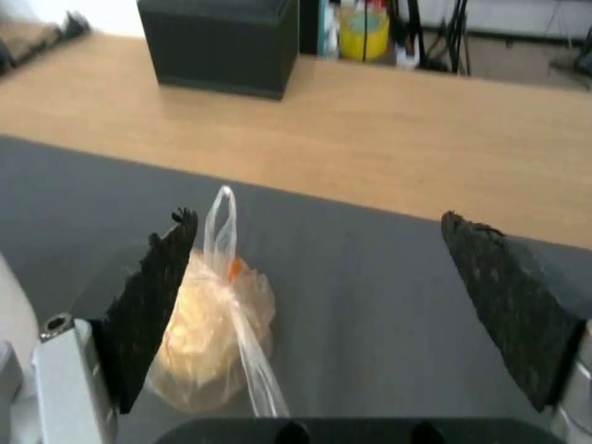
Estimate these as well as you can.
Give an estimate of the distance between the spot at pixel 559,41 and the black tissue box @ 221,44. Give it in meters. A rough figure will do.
2.97 meters

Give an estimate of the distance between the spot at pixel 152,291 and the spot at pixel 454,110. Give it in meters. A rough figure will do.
0.48 meters

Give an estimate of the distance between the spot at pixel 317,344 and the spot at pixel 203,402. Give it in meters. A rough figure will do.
0.10 meters

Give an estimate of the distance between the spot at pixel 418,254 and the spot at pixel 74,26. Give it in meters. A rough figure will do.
0.67 meters

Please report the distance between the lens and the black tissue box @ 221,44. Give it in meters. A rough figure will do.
0.42 meters

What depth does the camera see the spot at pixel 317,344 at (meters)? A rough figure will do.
0.26 meters

